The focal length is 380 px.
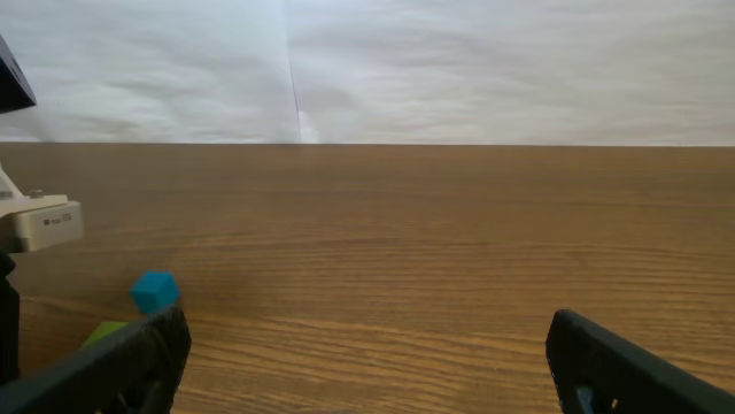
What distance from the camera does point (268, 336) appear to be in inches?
12.32

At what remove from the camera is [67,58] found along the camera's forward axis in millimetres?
640

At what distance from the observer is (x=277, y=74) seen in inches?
23.58

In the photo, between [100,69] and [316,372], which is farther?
[100,69]

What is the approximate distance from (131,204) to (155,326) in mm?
511

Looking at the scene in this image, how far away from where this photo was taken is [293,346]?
30.2 centimetres

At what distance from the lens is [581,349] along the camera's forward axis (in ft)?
0.271

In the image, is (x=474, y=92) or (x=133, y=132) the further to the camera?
(x=133, y=132)

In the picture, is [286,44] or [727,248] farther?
[286,44]

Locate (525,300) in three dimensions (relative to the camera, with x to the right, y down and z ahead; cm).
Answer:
(14.1, 7.9, 33.0)

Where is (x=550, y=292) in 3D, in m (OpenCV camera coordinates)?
(0.166, 0.073, 0.336)

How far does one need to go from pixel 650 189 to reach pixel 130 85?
81.3 centimetres

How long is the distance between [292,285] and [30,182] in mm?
525

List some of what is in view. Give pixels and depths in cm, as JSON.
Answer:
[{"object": "pale wall", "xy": [461, 69], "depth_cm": 55.2}, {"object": "blue cube", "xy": [154, 291], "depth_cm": 32.9}]

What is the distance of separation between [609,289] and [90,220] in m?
0.600

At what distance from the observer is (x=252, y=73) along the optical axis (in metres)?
0.605

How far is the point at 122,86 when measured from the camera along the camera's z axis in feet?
2.147

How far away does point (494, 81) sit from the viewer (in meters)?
0.553
